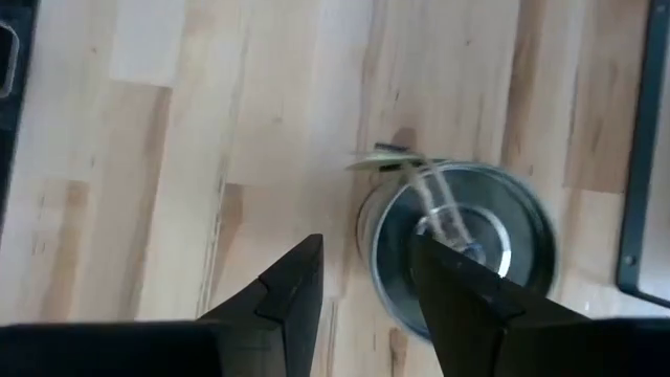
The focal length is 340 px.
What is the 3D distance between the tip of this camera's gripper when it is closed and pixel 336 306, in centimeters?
12.5

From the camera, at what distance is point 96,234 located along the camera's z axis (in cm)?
21.9

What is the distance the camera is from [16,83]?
0.715ft

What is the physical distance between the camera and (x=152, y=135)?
0.221m

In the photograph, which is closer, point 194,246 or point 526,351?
point 526,351

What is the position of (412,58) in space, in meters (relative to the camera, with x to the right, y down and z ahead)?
(0.047, -0.088, 0.224)

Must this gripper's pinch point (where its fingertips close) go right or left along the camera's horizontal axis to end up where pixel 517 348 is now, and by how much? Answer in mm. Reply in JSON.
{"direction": "right", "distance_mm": 18}

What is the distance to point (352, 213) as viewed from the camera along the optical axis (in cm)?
22.1

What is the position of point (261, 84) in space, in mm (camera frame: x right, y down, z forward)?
(-53, -70, 223)

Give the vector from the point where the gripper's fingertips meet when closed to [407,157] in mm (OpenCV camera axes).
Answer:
(32, -40, 110)

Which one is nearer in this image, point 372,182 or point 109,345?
point 109,345

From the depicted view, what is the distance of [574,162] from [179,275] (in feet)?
0.889

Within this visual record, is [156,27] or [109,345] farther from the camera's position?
[156,27]

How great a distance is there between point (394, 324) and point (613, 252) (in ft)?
0.504

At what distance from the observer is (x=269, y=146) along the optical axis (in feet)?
0.727

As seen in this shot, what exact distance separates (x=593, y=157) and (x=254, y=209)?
227 mm

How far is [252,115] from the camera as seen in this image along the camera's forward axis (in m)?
0.222

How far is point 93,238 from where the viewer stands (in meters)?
0.219

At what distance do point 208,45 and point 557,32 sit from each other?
0.233 meters

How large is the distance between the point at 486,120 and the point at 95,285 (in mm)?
278

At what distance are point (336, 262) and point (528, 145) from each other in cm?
14.9

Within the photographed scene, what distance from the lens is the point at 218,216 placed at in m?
0.220

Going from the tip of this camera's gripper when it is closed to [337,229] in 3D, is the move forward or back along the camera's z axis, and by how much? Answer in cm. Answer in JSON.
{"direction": "forward", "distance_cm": 11.2}

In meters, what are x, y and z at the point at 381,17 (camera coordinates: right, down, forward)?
(0.026, -0.115, 0.224)

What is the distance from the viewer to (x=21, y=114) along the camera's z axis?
22.0 cm
